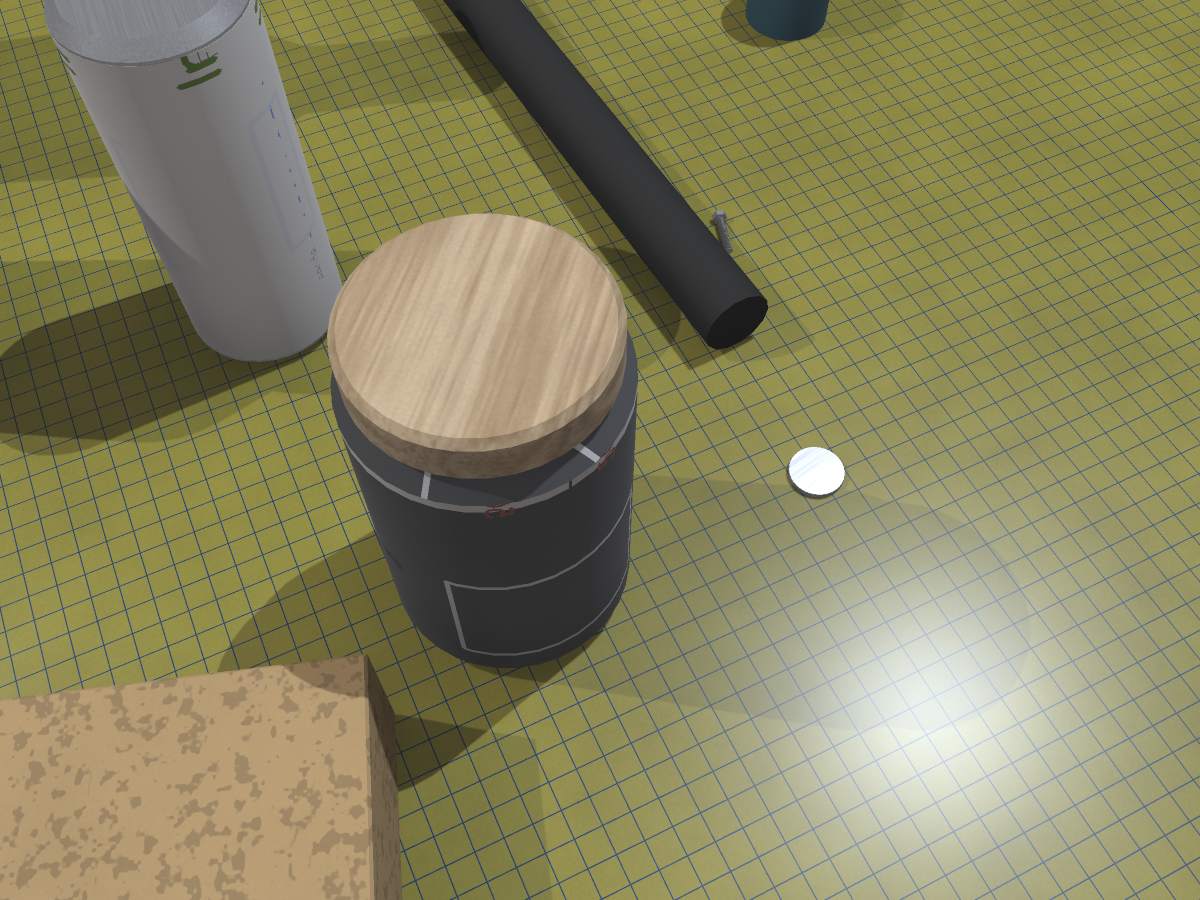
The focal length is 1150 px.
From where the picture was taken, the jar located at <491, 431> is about 24 centimeters away.
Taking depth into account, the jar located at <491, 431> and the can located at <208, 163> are 14 centimeters apart.
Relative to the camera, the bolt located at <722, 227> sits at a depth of 43 centimeters.
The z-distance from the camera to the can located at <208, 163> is 32 centimeters.
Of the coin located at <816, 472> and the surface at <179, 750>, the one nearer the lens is the surface at <179, 750>.
